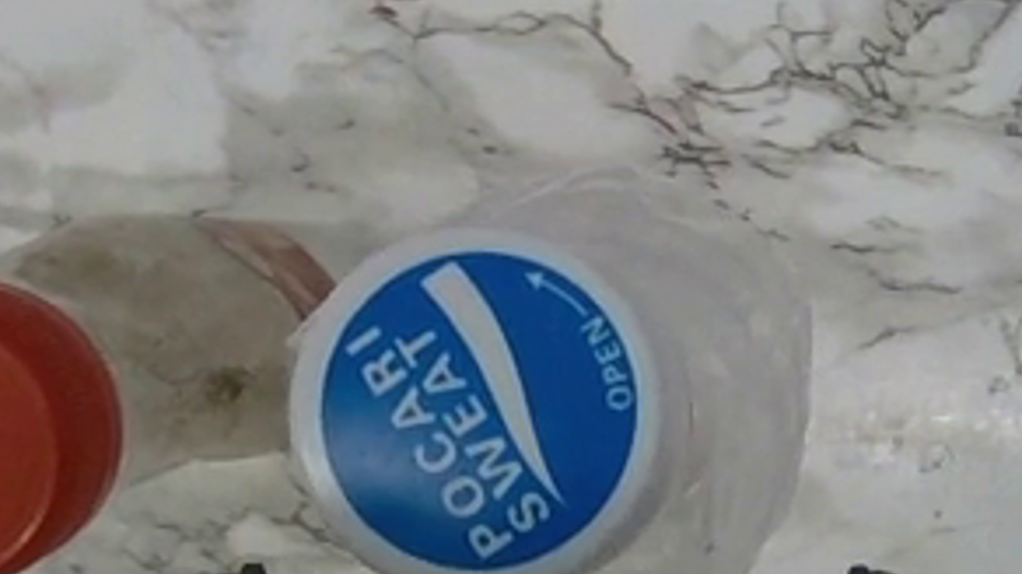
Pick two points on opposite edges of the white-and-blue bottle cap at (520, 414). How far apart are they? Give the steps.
Real size ≈ 3.5 cm
Opposite edges: (292, 414), (663, 414)
Size in pixels = 663 - 292 = 371 px
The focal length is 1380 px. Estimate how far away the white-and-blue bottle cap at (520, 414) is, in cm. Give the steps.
Distance from the camera = focal length · real size / size in pixels = 1380 · 3.5 / 371 = 13.0 cm
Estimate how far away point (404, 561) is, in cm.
12.9
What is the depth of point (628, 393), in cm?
12.7
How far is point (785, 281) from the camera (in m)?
0.31
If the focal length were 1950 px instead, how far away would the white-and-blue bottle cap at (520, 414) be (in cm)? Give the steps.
Distance from the camera = focal length · real size / size in pixels = 1950 · 3.5 / 371 = 18.4 cm
